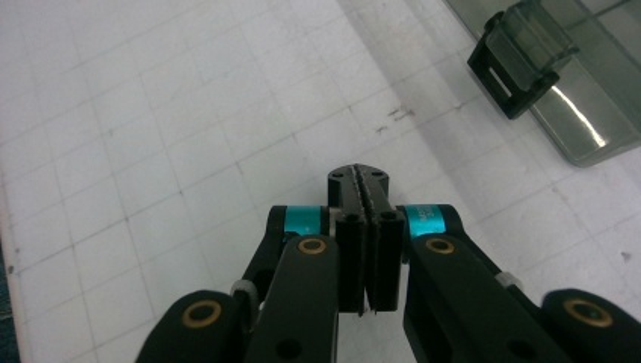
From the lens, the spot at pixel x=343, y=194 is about 8.6 cm away.
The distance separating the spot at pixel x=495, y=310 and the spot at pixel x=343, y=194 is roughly 4.3 cm.
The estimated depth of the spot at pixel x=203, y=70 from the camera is 14.0 cm.
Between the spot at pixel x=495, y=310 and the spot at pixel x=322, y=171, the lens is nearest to the spot at pixel x=495, y=310.
